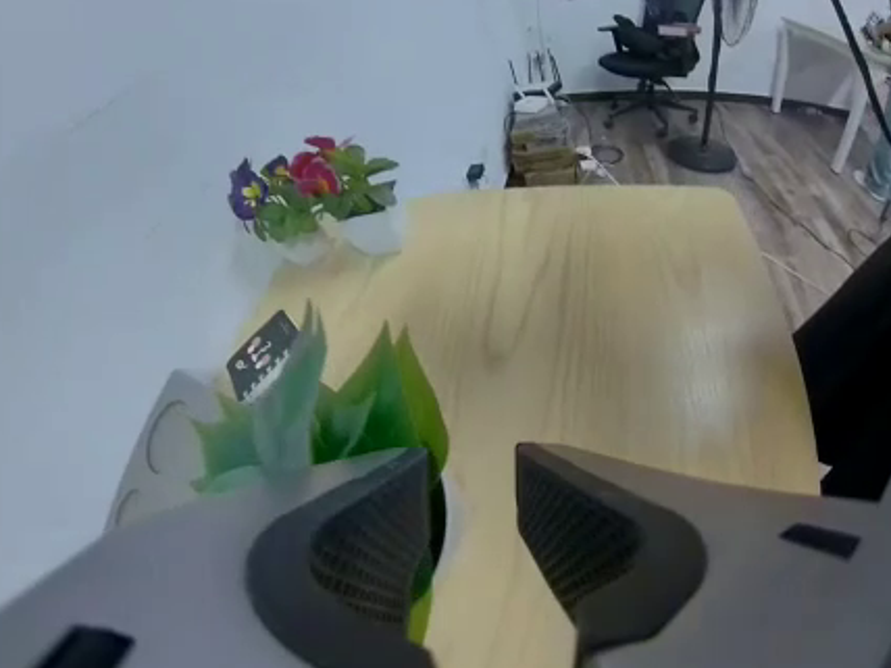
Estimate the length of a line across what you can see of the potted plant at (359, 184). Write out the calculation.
Actual size ≈ 13.4 cm
Edge pixels: (344, 143), (384, 253)
Apparent size = √((384 − 344)² + (253 − 143)²) = 117 px
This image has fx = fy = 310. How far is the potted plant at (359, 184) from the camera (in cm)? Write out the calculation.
Distance from the camera = focal length × actual size / apparent size = 310 × 13.4 / 117 = 35.5 cm
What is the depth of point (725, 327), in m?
0.229
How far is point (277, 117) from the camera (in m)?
0.400
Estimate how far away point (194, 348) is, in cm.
31.7
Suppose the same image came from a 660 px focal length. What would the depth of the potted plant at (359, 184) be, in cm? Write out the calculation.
Distance from the camera = focal length × actual size / apparent size = 660 × 13.4 / 117 = 75.6 cm
